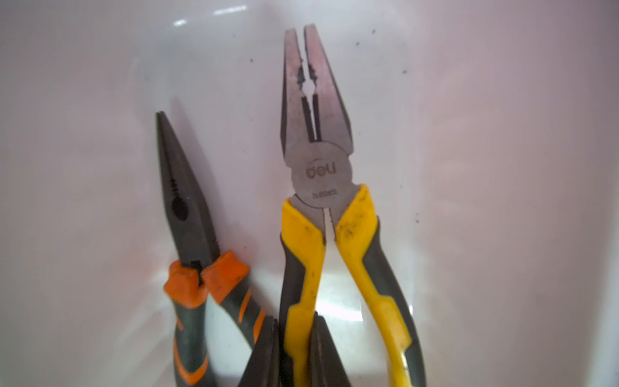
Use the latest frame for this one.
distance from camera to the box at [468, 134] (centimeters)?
I'd estimate 9.5 cm.
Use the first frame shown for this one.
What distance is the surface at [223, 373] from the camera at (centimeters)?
It's roughly 12.9 cm from the lens.
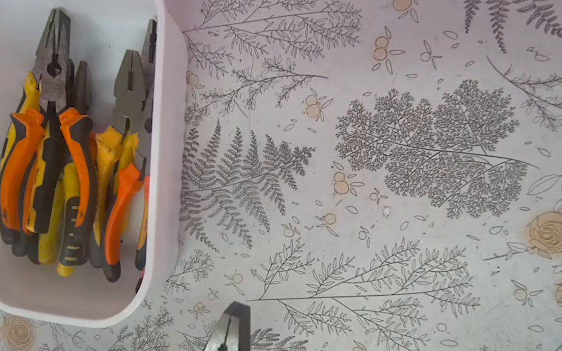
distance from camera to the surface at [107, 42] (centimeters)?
That's 33.0 cm.
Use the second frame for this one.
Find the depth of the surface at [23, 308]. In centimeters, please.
Depth: 25.8 cm.
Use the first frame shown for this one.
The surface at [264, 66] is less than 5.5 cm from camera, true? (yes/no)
no
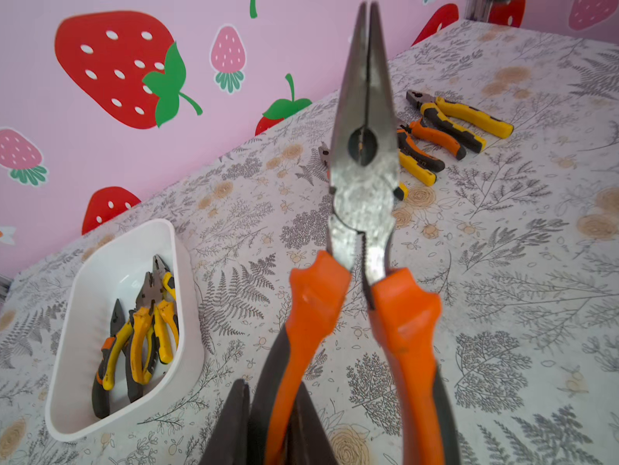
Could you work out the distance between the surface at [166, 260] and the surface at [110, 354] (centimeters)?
Approximately 14.2 cm.
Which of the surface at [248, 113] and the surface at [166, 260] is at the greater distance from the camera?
I think the surface at [248, 113].
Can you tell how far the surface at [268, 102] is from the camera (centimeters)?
Depth: 53.9 cm.
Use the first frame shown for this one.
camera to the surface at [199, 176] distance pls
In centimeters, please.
The depth is 10.6 cm.
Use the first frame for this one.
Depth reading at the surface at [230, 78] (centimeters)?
I'd say 9.7 cm.
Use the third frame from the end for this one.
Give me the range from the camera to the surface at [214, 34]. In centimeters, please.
The camera is 9.2 cm from the surface at [214, 34].
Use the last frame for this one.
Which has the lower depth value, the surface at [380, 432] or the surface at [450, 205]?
The surface at [380, 432], by the look of it.
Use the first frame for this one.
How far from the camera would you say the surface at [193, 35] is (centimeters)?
9.3 cm.
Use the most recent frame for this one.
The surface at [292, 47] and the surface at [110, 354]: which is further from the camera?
The surface at [292, 47] is the farther one.
